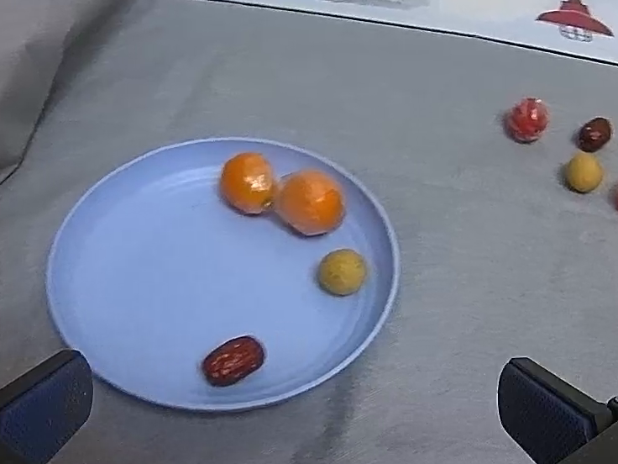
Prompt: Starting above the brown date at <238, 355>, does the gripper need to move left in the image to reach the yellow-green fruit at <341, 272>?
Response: No

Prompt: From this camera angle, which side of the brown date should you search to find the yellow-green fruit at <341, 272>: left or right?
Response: Right

